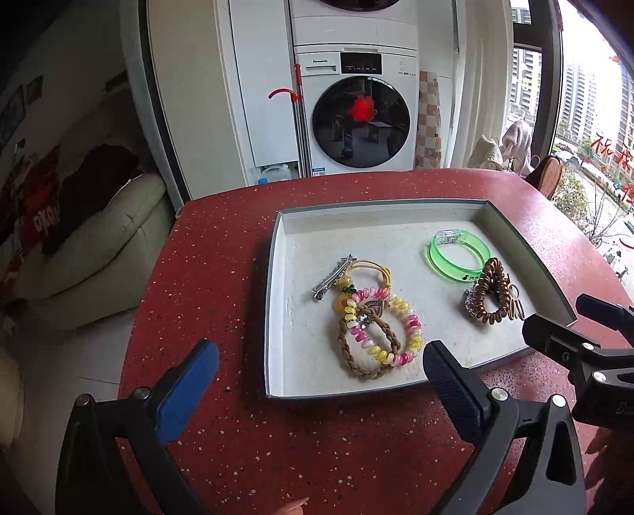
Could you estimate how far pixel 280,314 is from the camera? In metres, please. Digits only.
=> 0.215
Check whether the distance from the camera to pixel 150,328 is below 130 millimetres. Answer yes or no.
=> No
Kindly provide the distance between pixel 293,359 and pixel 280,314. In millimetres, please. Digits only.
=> 44
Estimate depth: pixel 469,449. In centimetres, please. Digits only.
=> 11.9
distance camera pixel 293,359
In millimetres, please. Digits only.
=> 188
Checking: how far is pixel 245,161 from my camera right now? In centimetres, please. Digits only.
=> 89.2
